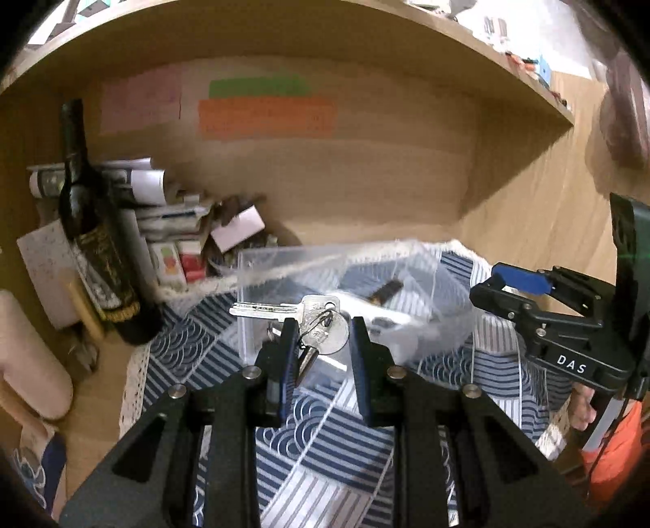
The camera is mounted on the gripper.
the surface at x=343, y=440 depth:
0.186 m
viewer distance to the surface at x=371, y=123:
0.351 m
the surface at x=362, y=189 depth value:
0.417 m
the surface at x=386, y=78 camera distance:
0.307 m
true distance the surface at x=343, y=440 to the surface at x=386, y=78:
0.478 m
